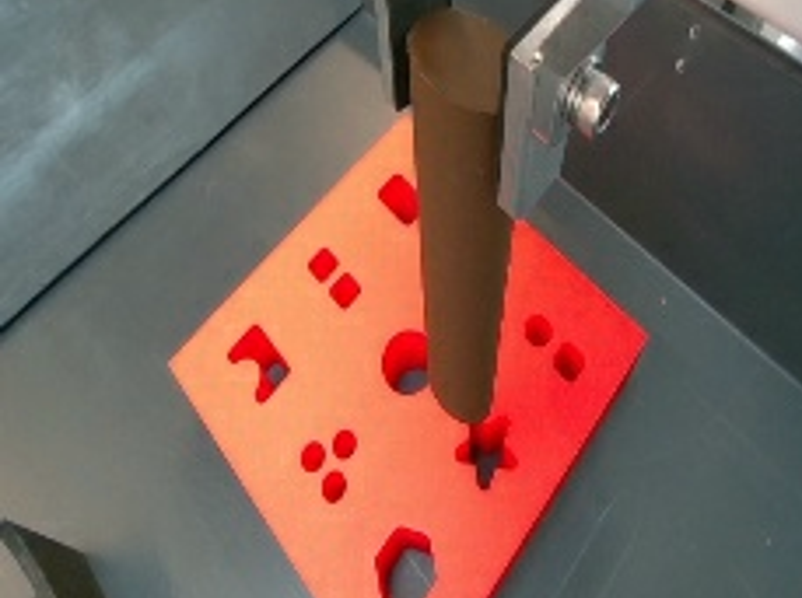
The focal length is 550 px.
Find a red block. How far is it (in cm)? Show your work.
Pixel: (334, 428)
Edge pixels: (255, 273), (530, 527)
Size in the image = sqrt((530 - 255)^2 + (527 - 273)^2) = 374 px
Physical size: about 22.7 cm
Distance from the camera = focal length * physical size / size in the image = 550 * 22.7 / 374 = 33.4 cm
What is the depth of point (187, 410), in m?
0.404
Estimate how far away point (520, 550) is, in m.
0.323
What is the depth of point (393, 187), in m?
0.430
